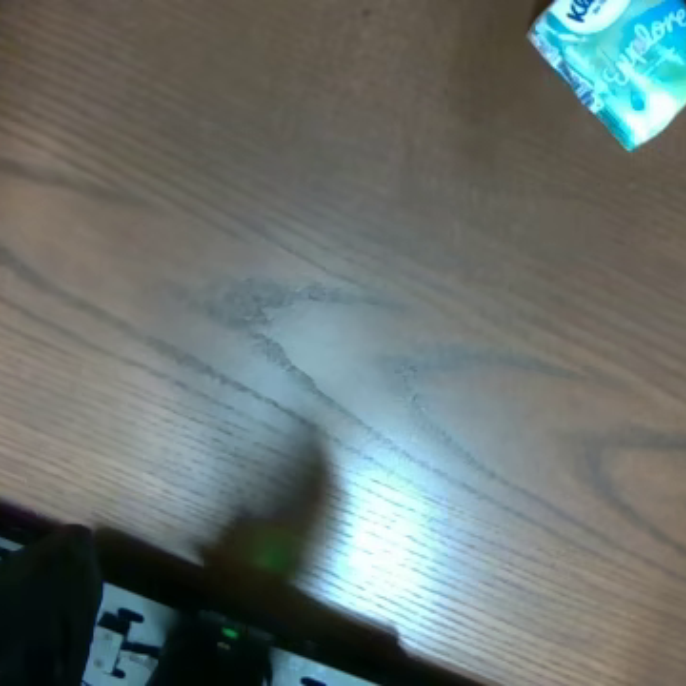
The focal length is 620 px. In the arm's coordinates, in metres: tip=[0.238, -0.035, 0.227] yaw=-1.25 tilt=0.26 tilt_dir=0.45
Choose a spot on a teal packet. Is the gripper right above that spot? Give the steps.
Teal packet: pixel (635, 54)
Going straight down, the gripper lands at: (403, 317)
Error right in the picture ≈ 0.099 m
Error up in the picture ≈ 0.125 m
Picture right, in the arm's axes = (cos(yaw), sin(yaw)) = (cos(-1.25), sin(-1.25)) = (0.315, -0.949)
Picture up, in the arm's axes = (-sin(yaw), cos(yaw)) = (0.949, 0.315)
Move = error right × picture right + error up × picture up = 0.099 × (0.315, -0.949) + 0.125 × (0.949, 0.315) = (0.150, -0.055) m
New position = tip + move = (0.238, -0.035) + (0.150, -0.055) = (0.388, -0.090) m
Length of the move = √(0.150² + (-0.055)²) = 0.160 m
Lined up (within 0.02 m)? 0.160 ≥ 0.02, so no
